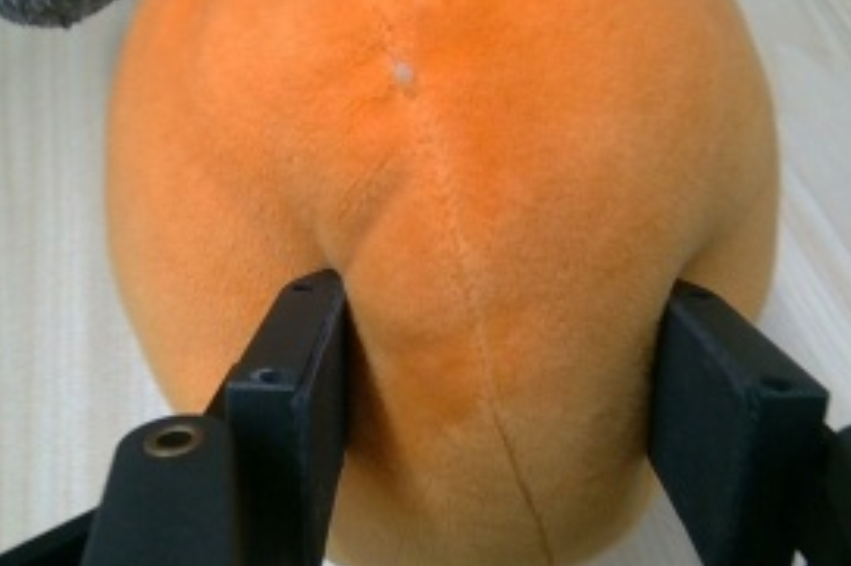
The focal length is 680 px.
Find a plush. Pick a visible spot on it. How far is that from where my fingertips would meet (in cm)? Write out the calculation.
Where the fingertips would meet: pixel (478, 312), depth ≈ 11.2 cm
Plush: pixel (442, 104), depth ≈ 7.9 cm
Ahead = object depth − fingertip depth = 7.9 − 11.2 = -3.3 cm
Right of the fingertips ≈ -0.7 cm
Down from the fingertips ≈ -2.6 cm
Total distance = √(ahead² + right² + down²) = √((-3.3)² + (-0.7)² + (-2.6)²) = 4.3 cm
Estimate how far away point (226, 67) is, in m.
0.086
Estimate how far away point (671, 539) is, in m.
0.145
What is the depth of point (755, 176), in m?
0.101
